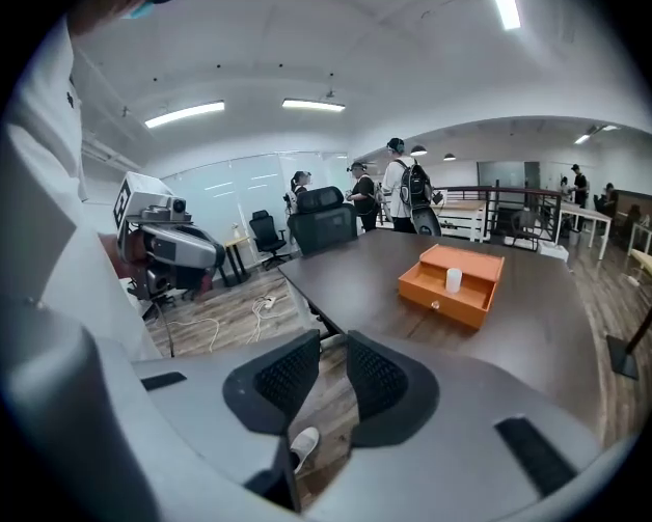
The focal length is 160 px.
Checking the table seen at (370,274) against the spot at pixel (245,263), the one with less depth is the table seen at (370,274).
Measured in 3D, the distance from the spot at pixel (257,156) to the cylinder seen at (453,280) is 3884 mm.
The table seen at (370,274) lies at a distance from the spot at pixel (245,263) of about 3200 mm.
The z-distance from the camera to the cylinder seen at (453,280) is 368 mm.
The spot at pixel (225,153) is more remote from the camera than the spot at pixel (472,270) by 2173 mm.
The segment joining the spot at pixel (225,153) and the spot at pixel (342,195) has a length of 3092 mm.
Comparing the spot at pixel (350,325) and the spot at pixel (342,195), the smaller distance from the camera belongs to the spot at pixel (350,325).
